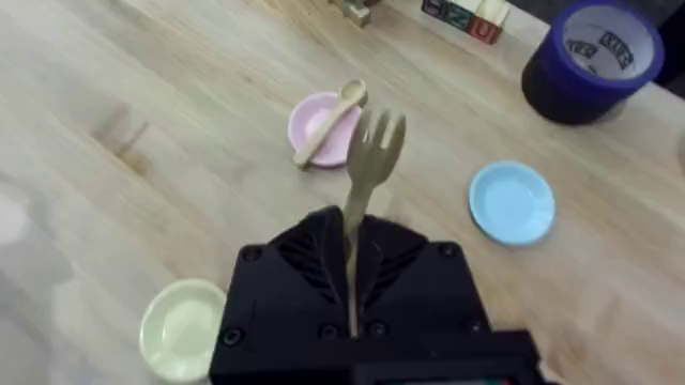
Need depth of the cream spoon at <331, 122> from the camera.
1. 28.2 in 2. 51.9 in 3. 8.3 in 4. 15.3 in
4.
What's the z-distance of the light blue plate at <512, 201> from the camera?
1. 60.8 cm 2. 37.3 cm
2.
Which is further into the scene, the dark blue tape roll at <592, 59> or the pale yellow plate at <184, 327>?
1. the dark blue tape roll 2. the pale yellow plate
1.
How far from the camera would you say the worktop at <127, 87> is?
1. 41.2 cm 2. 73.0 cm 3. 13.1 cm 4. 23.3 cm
1.
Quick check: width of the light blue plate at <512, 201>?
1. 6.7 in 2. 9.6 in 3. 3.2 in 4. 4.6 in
3.
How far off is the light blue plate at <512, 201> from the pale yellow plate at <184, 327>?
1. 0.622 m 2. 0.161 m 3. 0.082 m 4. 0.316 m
4.
